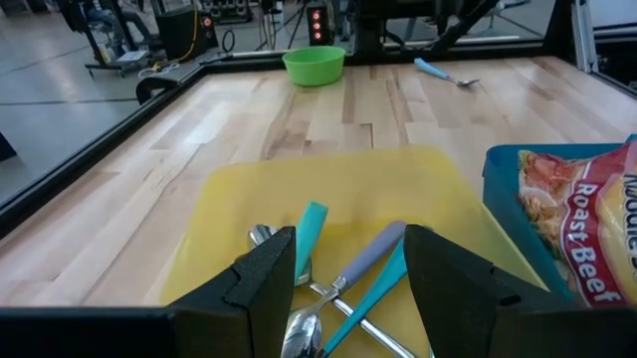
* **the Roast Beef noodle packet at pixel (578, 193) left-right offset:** right 133 millimeters
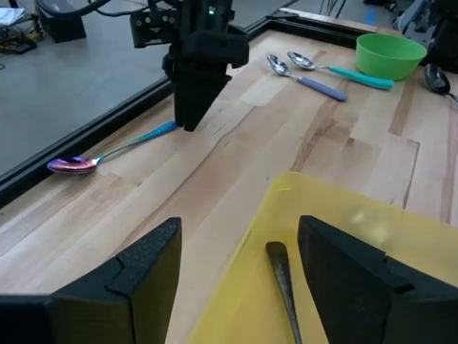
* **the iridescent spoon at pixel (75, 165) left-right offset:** left 170 millimeters
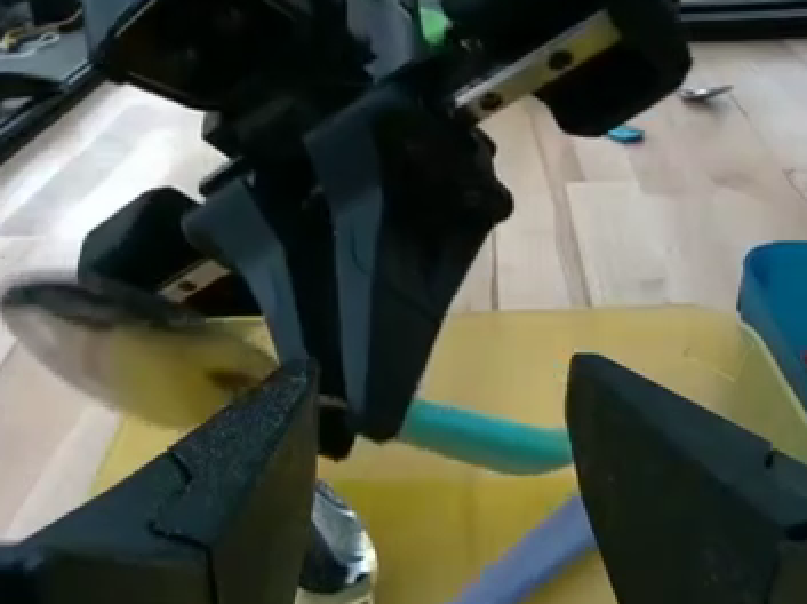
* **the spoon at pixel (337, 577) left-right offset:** left 22 millimeters
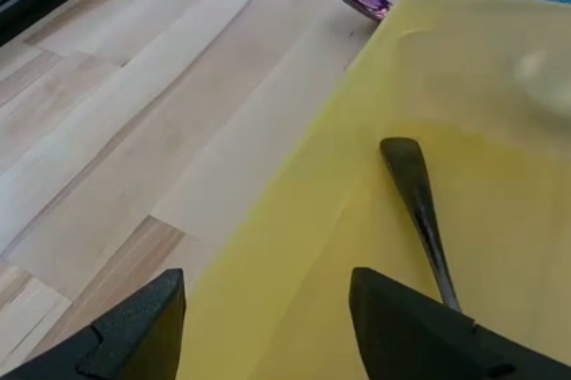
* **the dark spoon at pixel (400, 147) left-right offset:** right 76 millimeters
